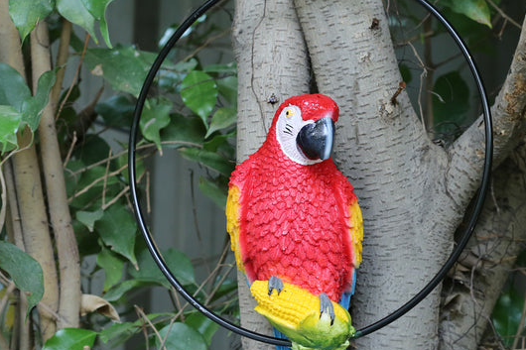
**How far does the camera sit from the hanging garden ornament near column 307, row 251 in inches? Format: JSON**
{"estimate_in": 26.1}

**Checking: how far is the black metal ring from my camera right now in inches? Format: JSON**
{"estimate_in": 26.7}

